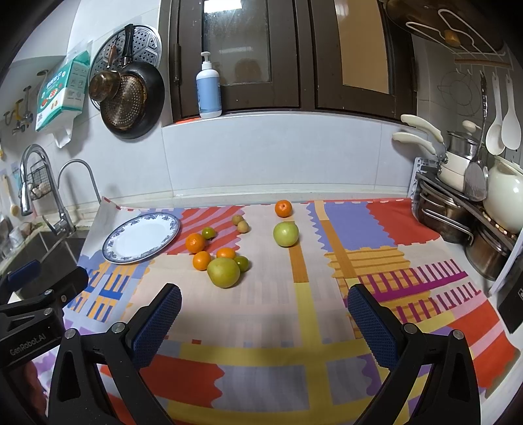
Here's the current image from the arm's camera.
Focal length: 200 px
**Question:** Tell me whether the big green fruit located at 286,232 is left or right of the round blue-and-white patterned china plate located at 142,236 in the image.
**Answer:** right

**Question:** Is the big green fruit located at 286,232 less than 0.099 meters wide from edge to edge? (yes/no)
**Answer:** yes

